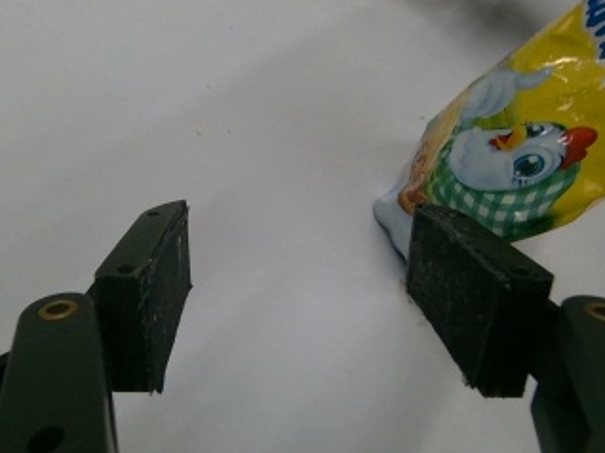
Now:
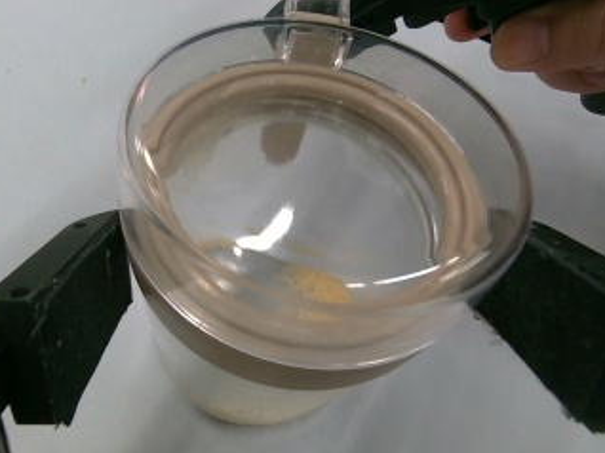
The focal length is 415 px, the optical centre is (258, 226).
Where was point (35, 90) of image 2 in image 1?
out of view
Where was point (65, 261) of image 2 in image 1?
on the gripper
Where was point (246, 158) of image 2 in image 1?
out of view
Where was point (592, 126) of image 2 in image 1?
out of view
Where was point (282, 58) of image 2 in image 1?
out of view
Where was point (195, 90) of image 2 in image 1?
out of view
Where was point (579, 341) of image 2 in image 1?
on the gripper
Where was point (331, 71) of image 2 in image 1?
out of view
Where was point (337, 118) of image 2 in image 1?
out of view
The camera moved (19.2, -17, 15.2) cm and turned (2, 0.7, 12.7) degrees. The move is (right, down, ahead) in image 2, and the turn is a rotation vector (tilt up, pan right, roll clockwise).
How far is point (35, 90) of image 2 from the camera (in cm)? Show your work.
In image 1: out of view, so can't triangulate
Depth by eye ≈ 21.8 cm
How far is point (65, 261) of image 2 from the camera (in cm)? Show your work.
In image 1: it moves with the camera, so can't triangulate
Depth by eye ≈ 7.3 cm
